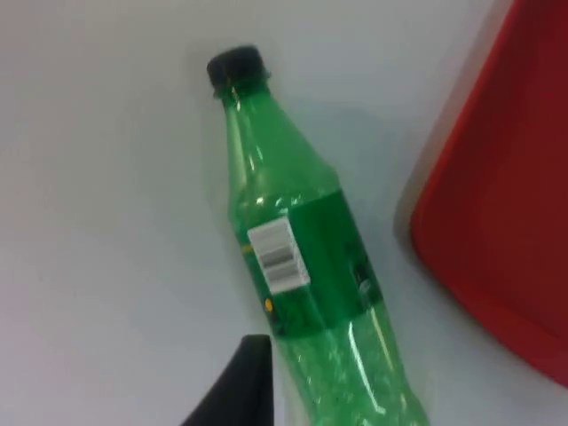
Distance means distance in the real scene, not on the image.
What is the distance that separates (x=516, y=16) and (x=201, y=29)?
0.207m

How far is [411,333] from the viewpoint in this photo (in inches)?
13.11

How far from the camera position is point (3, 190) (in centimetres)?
27.1

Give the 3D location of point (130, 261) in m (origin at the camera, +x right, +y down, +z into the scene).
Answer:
(-0.082, 0.020, 0.286)

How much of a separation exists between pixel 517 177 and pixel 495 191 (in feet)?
0.067

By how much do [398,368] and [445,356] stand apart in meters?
0.048

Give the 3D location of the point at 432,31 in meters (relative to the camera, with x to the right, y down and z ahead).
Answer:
(0.093, -0.123, 0.352)

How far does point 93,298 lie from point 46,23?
5.64 inches

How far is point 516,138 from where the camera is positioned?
1.201 ft

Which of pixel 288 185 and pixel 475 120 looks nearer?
pixel 288 185

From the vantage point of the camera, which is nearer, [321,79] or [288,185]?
[288,185]

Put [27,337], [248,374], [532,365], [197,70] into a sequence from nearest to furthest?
1. [248,374]
2. [27,337]
3. [197,70]
4. [532,365]

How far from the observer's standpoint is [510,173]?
36.2 cm

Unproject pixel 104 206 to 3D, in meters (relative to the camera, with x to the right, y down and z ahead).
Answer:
(-0.095, -0.009, 0.284)

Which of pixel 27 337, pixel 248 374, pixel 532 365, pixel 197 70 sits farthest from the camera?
pixel 532 365

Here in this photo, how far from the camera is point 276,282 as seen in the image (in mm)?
269

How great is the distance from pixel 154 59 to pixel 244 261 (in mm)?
120

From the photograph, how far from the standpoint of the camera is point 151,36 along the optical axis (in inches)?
11.72

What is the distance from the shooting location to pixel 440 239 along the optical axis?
1.108 feet

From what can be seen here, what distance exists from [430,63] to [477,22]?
4.8 cm

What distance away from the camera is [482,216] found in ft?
1.159

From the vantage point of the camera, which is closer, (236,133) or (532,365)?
(236,133)

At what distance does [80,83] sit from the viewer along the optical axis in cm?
28.5
